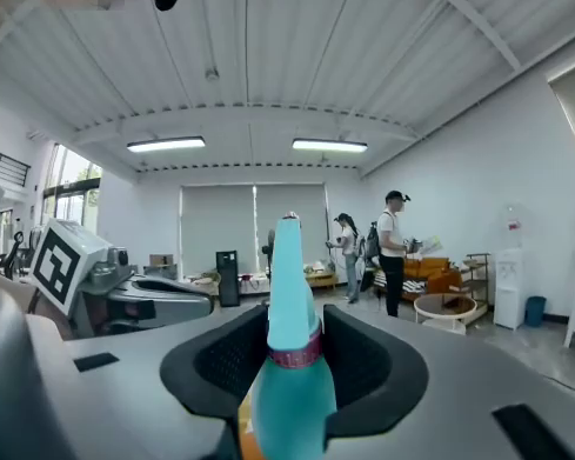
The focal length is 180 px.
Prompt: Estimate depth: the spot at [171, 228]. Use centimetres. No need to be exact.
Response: 359 centimetres

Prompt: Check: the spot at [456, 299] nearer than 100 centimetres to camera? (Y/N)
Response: N

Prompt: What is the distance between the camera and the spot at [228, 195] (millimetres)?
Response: 3816 millimetres

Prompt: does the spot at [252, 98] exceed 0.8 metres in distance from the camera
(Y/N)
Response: Y

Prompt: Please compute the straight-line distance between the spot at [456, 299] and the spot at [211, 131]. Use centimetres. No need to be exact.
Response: 401 centimetres

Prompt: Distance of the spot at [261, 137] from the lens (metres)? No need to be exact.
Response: 2.66 metres

